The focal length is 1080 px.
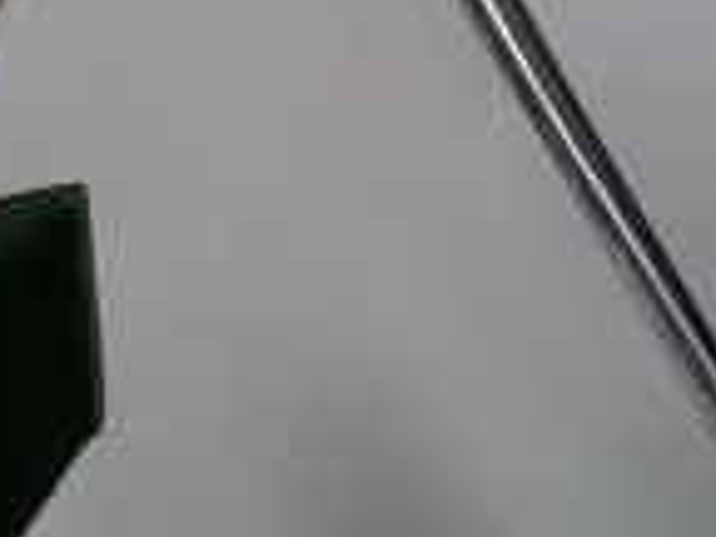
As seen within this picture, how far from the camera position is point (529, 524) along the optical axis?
13.6 centimetres

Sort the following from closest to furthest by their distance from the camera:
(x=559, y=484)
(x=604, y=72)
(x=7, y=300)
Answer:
(x=7, y=300) < (x=559, y=484) < (x=604, y=72)

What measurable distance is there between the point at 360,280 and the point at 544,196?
3.0 centimetres

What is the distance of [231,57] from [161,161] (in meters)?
0.02

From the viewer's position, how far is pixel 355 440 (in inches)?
5.81

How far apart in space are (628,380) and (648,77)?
2.11 inches

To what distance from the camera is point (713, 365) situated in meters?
0.14

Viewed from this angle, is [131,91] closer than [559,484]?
No

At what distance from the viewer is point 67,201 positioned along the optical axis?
8.4 centimetres

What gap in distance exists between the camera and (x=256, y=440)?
15.1 centimetres

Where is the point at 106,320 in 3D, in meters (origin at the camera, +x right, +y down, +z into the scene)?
(-0.036, 0.007, 0.167)

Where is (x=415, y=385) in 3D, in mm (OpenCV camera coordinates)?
(8, 16, 149)

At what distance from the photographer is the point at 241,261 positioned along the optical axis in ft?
0.55

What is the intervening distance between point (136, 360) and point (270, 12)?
0.07 m

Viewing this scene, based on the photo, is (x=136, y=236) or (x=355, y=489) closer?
(x=355, y=489)

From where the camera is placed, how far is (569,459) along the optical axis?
139 mm

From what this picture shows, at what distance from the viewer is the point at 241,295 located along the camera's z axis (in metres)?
0.16

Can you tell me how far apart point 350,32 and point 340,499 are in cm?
8.4

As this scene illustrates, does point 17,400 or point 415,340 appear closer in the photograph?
point 17,400

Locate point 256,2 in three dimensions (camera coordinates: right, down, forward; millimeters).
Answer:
(-18, -49, 198)

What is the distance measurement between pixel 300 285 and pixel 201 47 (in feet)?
0.18

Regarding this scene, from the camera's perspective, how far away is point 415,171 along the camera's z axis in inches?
6.65

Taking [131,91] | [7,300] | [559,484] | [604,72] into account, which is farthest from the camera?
[131,91]
